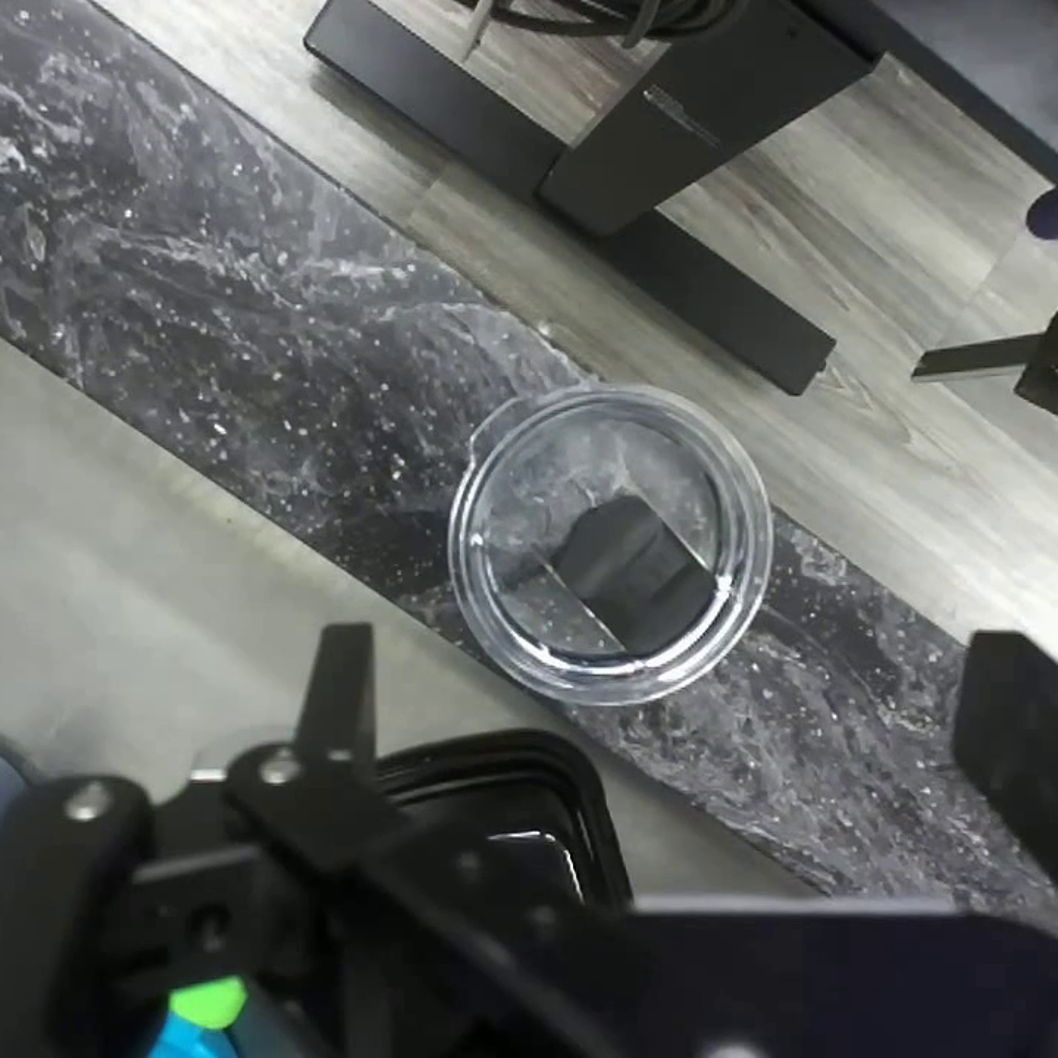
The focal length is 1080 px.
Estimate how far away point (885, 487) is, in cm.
119.3
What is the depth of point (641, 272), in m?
1.10
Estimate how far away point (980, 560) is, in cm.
121.8
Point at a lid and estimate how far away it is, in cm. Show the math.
Location: (613, 519)
Edge pixels: (450, 545), (770, 545)
Span in the image = 770 - 450 = 320 px
True span ≈ 8.7 cm
Depth = focal length · true span / span in the image = 1080 · 8.7 / 320 = 29.4 cm
